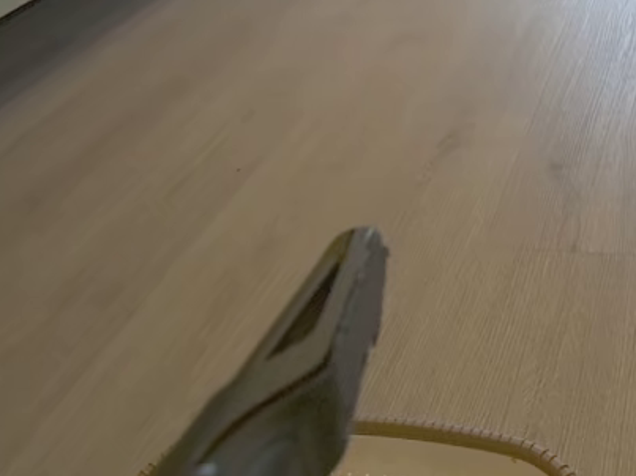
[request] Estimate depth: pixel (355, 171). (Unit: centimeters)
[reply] about 104.2 cm
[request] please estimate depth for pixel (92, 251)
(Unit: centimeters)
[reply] about 107.2 cm
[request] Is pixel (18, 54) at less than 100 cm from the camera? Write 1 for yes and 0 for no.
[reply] 0
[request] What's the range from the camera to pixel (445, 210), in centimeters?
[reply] about 92.1 cm
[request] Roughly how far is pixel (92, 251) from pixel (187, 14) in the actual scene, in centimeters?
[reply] about 76.2 cm
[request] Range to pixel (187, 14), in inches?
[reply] about 65.9 in
